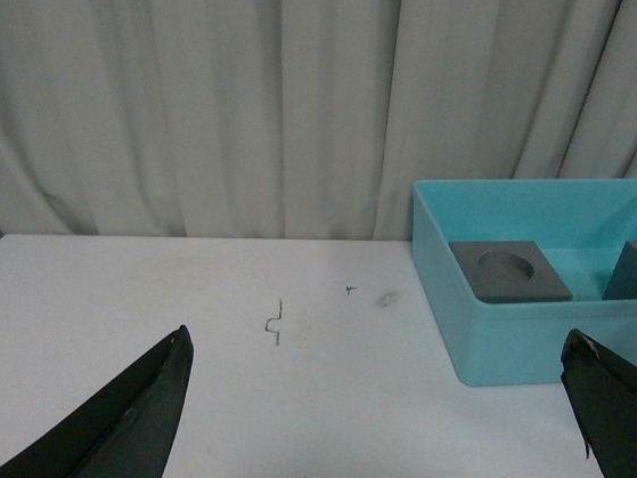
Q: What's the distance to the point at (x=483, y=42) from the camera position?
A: 46.3cm
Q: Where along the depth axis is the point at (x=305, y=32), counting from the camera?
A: 45.9cm
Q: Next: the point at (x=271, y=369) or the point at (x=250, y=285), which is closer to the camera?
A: The point at (x=271, y=369)
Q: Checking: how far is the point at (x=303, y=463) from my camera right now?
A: 35.0cm
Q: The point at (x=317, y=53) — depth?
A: 47.1cm
